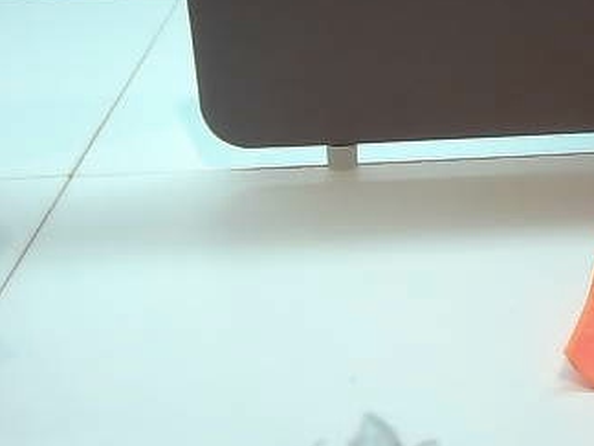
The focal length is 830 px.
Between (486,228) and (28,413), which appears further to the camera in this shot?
(486,228)

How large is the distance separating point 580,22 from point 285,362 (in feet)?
1.117

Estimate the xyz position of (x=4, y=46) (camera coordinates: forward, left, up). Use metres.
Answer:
(1.007, 0.329, 0.202)

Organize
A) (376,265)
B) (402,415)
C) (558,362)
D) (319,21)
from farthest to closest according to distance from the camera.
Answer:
1. (319,21)
2. (376,265)
3. (558,362)
4. (402,415)

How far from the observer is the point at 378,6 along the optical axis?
1.897ft

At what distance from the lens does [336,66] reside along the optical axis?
0.599 m

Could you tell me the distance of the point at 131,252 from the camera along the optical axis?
541 millimetres

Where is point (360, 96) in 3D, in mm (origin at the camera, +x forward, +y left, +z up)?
(609, -46, 93)

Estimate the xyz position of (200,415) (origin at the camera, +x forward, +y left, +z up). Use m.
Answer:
(0.394, 0.043, -0.087)

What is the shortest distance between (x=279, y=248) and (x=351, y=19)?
0.175m

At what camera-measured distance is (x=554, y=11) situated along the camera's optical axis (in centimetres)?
57.8

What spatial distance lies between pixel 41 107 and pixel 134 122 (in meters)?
0.104

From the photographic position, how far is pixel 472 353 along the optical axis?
1.368ft

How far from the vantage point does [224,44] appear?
0.592 meters

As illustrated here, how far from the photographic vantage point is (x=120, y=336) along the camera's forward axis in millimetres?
456

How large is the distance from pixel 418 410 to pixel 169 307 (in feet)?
0.534

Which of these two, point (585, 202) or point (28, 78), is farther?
point (28, 78)

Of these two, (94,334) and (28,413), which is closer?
(28,413)

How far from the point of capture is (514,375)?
398mm

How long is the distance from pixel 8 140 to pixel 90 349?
0.341 metres

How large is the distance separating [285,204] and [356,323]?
161mm

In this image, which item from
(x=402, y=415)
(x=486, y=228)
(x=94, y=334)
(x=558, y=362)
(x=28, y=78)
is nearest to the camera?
(x=402, y=415)

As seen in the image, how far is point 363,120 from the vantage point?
0.618 m
